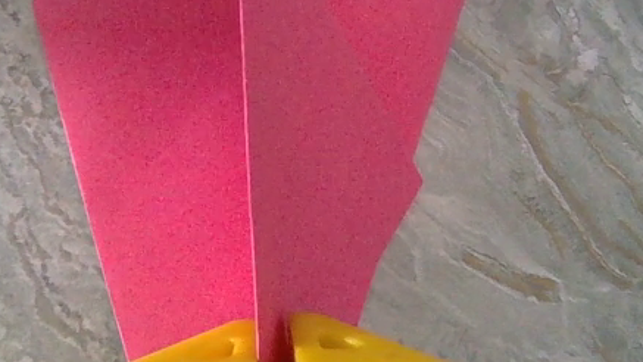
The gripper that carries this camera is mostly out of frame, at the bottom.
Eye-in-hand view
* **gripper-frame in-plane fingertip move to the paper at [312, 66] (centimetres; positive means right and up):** (1, 3)
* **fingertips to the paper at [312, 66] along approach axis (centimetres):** 4
